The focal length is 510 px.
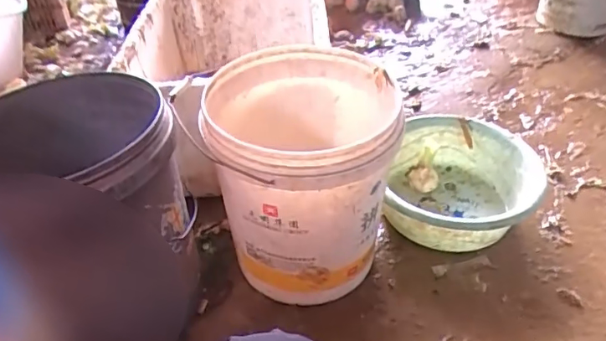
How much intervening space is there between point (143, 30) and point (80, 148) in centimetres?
51.4

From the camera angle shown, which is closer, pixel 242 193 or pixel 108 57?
pixel 242 193

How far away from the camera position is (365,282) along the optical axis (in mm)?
945

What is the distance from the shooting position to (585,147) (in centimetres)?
124.2

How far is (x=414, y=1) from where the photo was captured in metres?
2.159

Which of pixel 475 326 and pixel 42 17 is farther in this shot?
pixel 42 17

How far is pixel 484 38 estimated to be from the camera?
1668 mm

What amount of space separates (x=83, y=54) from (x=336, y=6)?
968mm

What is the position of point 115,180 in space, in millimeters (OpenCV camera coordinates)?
(-230, 12, 629)

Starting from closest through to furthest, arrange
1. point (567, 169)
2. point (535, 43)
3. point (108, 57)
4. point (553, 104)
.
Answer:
1. point (567, 169)
2. point (553, 104)
3. point (535, 43)
4. point (108, 57)

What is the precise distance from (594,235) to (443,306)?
36.6cm

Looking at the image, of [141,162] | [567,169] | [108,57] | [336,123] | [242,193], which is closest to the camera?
[141,162]

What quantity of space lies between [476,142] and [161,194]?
0.716m

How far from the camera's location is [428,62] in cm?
160.2

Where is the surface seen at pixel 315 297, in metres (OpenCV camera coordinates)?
(0.023, 0.222, 0.902)

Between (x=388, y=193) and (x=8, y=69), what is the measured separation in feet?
3.933

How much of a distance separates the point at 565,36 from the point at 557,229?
856mm

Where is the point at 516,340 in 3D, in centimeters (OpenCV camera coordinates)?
(35.8, 28.4, 85.9)

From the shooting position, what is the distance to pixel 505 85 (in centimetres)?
149.5

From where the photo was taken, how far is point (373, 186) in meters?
0.762

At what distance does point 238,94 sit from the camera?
0.897 m

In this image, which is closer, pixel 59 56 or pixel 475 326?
pixel 475 326

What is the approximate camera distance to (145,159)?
2.155 feet
